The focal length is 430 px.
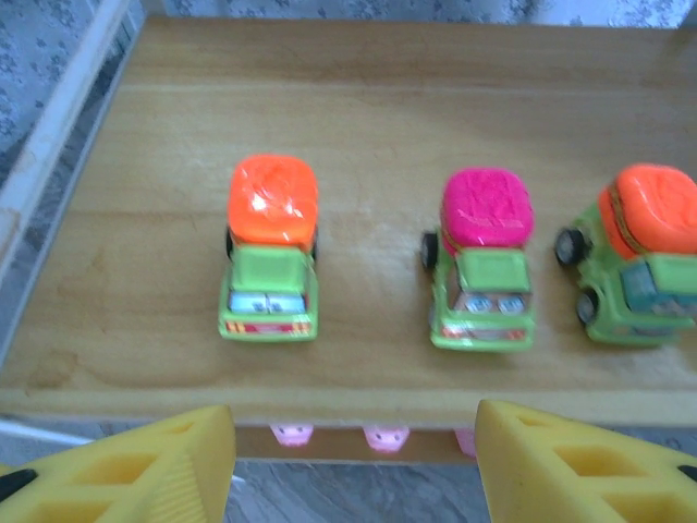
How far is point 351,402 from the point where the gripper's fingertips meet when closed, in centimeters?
3.5

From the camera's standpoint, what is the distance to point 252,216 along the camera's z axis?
0.387ft

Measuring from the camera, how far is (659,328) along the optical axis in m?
0.12

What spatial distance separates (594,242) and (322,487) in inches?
14.60

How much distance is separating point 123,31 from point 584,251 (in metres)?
0.22

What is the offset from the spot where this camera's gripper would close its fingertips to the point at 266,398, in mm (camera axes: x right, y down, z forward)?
(-26, 6, 35)

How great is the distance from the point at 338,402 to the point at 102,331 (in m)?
0.08

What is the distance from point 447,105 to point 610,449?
0.516 feet

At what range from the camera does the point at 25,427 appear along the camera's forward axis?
130 millimetres

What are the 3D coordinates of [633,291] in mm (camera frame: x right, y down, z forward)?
(81, 8, 120)

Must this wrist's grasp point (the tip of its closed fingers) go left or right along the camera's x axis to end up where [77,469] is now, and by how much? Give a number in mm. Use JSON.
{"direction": "left", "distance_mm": 44}

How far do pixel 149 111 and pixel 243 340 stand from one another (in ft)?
0.38

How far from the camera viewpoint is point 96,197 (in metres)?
0.16

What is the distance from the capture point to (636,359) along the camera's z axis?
13.5 cm

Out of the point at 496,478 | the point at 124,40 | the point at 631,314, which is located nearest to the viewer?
the point at 496,478

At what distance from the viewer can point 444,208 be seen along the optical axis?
12.7 centimetres

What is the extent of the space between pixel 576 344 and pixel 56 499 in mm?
139

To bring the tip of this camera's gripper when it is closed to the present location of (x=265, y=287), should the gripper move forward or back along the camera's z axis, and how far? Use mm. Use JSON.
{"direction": "forward", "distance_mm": 23}

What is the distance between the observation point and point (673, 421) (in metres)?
0.13

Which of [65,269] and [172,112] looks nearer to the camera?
[65,269]

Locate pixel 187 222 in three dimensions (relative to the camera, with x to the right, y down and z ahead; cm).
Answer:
(-6.0, -1.5, 15.8)

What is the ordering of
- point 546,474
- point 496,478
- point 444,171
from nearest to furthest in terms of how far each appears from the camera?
point 546,474 < point 496,478 < point 444,171

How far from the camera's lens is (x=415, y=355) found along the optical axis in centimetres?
13.5

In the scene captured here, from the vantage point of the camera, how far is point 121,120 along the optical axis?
0.600ft

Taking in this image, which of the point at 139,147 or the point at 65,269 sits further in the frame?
the point at 139,147

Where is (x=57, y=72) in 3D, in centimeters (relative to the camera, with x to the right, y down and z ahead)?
(-45.3, -29.3, 65.0)

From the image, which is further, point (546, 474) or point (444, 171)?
point (444, 171)
